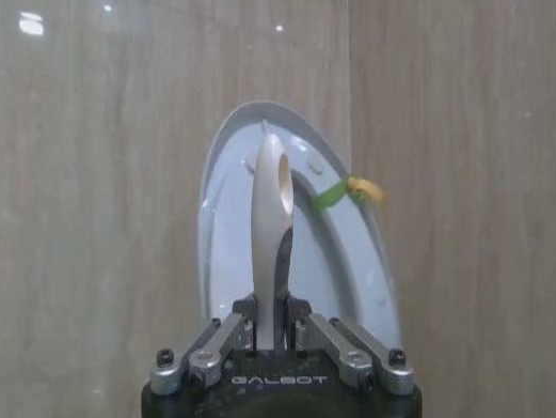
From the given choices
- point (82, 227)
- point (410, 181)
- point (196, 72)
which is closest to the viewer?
point (82, 227)

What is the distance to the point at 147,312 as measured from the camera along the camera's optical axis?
2.523 ft

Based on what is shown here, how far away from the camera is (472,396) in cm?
87.4

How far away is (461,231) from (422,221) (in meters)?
0.111

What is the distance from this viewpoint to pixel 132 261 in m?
0.755

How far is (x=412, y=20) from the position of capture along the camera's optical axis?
0.994 meters

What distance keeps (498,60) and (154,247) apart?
84.8 centimetres

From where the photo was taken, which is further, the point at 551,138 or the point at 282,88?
the point at 282,88

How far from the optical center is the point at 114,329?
0.729 metres

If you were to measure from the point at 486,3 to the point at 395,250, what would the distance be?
52.4 centimetres

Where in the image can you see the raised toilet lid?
(233, 218)

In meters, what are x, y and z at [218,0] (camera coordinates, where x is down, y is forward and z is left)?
(-0.408, 0.892, 0.158)

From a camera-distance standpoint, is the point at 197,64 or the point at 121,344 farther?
the point at 197,64

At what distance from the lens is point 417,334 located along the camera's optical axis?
1000 millimetres

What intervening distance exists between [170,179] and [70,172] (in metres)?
0.206

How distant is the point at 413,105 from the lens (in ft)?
3.279

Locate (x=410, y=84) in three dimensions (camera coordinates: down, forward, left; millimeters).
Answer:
(-264, 1005, -373)

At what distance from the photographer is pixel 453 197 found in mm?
908
